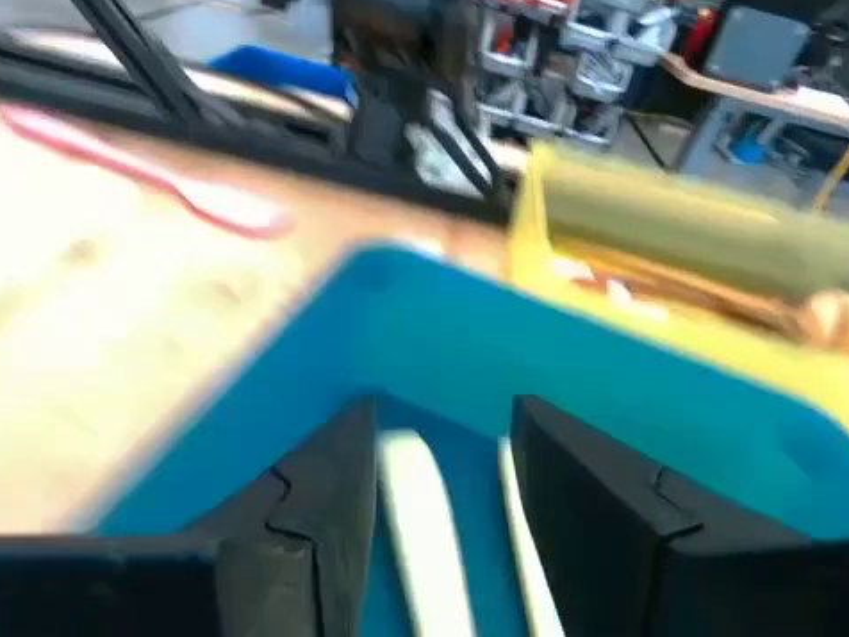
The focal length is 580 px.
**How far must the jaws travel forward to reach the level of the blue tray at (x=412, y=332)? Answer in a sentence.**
That'd be 5 inches.

